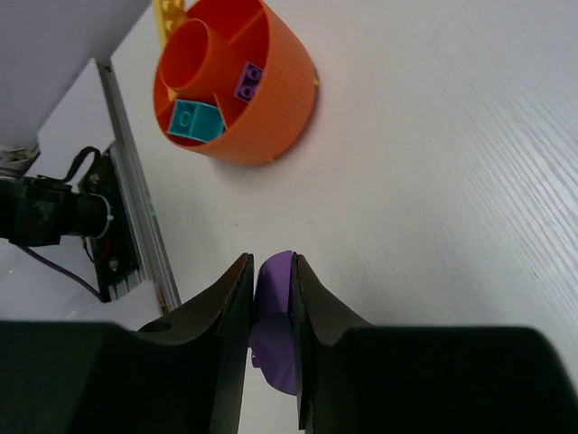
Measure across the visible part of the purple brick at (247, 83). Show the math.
True size ≈ 3.2 cm
Endpoints: (241, 100), (256, 65)
Size in pixels = √((256 − 241)² + (100 − 65)²) = 38 px
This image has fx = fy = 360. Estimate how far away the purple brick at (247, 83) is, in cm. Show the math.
Depth = focal length × true size ÷ size in pixels = 360 × 3.2 ÷ 38 = 30.3 cm
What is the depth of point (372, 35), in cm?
33.4
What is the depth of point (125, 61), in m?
0.572
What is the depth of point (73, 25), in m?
0.569
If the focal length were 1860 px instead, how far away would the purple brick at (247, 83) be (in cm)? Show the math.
Depth = focal length × true size ÷ size in pixels = 1860 × 3.2 ÷ 38 = 156.6 cm
